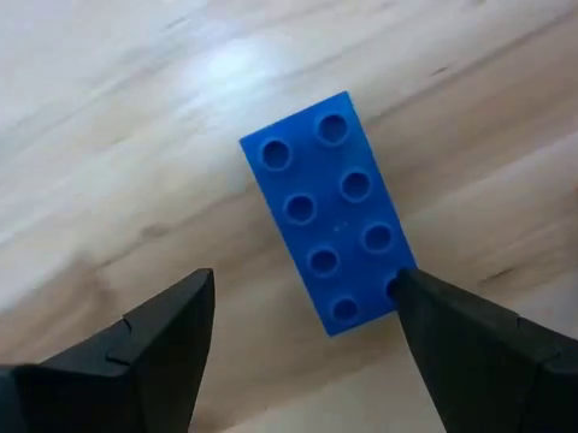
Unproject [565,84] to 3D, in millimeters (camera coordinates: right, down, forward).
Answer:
(79, -38, 115)

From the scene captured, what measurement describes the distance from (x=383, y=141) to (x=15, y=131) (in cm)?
11.5

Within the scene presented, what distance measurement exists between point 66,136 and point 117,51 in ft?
0.10

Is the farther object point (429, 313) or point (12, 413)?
point (429, 313)

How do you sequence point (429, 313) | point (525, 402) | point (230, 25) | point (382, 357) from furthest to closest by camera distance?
point (382, 357), point (230, 25), point (429, 313), point (525, 402)

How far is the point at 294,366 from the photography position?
137 mm

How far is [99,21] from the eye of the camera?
4.36 inches

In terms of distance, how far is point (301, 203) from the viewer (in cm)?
10.6

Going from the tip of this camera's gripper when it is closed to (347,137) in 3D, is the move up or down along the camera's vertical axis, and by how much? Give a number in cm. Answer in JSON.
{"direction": "up", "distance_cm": 4.0}

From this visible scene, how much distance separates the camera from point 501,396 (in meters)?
0.07

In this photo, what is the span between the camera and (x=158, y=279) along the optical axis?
129 mm

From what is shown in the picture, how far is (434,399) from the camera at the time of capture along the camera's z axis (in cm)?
8.9

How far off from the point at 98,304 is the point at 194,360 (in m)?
0.07

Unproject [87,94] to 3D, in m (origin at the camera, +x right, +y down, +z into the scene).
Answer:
(-0.062, -0.037, 0.115)

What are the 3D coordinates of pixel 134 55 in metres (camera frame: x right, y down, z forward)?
(-0.046, -0.048, 0.113)

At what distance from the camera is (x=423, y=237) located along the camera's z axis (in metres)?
0.13

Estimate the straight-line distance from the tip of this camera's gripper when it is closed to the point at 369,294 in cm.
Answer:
1.8

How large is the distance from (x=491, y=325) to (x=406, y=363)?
7.2 cm

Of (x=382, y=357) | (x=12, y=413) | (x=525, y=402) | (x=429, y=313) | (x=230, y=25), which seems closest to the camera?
(x=12, y=413)

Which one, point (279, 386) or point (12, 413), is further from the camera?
point (279, 386)

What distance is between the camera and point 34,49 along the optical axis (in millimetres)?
112

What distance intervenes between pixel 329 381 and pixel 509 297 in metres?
0.07

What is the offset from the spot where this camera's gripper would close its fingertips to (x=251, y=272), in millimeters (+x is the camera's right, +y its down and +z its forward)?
(-17, -2, 19)

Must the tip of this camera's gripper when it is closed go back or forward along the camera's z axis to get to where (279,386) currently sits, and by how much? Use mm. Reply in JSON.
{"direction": "forward", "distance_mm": 29}

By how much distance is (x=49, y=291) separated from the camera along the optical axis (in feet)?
0.43

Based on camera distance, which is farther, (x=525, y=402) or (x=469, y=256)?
(x=469, y=256)

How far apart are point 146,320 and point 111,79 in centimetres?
7.9
